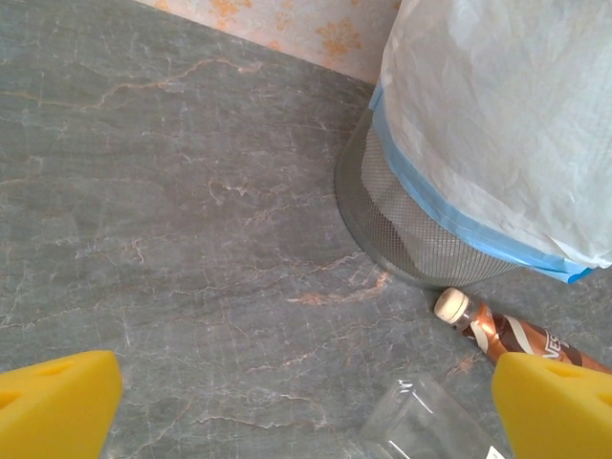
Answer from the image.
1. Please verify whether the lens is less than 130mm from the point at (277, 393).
no
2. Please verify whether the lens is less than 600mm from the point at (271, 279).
yes
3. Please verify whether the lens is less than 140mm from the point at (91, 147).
no
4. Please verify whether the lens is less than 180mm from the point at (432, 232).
no
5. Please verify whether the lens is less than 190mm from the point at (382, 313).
no
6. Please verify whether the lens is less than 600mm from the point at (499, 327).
yes
